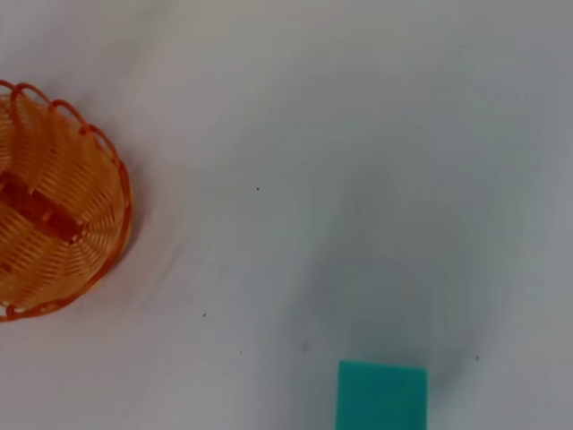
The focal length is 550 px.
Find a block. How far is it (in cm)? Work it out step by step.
Position in the image: (382, 396)
Edges: (337, 395), (427, 395)
Apparent size = 427 - 337 = 90 px
Real size ≈ 4.3 cm
Depth = focal length × real size / apparent size = 550 × 4.3 / 90 = 26.3 cm
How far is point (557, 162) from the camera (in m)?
0.317
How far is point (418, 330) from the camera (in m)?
0.312
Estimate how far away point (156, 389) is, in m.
0.328
